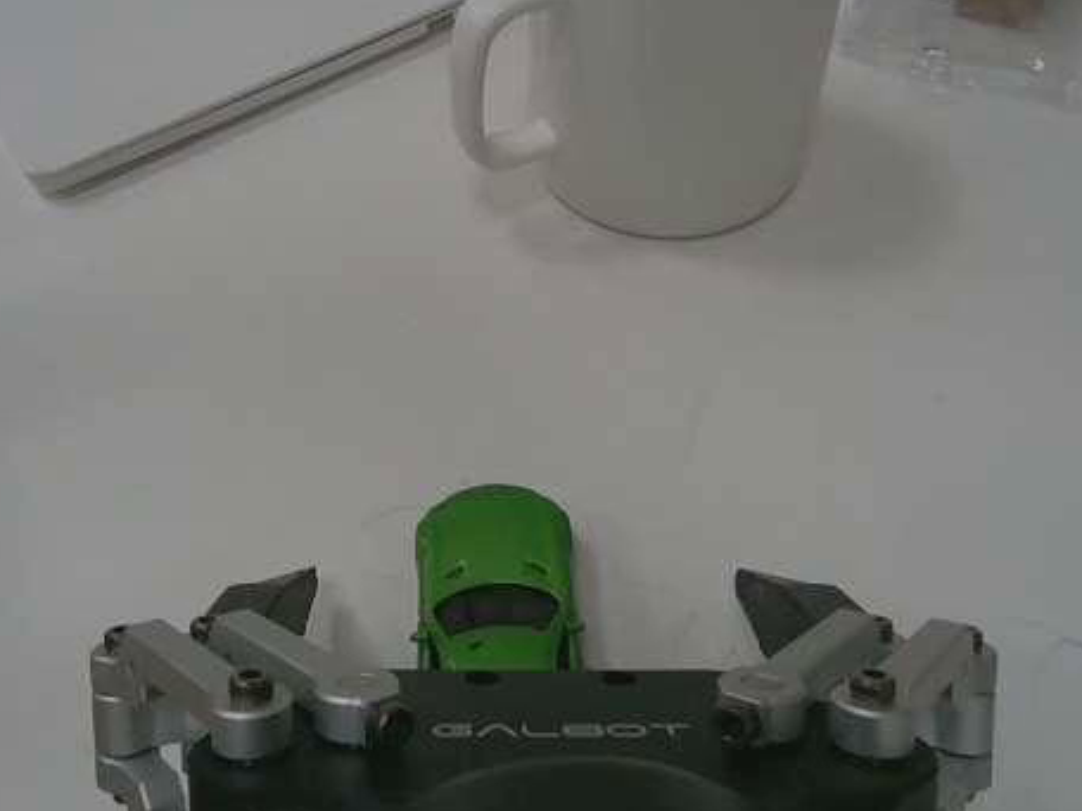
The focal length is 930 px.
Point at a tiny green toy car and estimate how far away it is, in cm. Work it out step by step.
Position in the image: (494, 575)
Endpoints: (418, 578), (573, 578)
Apparent span = 573 - 418 = 155 px
True span ~ 3.5 cm
Distance from the camera = focal length * true span / apparent span = 930 * 3.5 / 155 = 21.0 cm
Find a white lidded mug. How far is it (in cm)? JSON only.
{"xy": [686, 29], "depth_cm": 24.1}
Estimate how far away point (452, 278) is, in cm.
29.3
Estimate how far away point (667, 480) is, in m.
0.246
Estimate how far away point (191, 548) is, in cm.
24.0
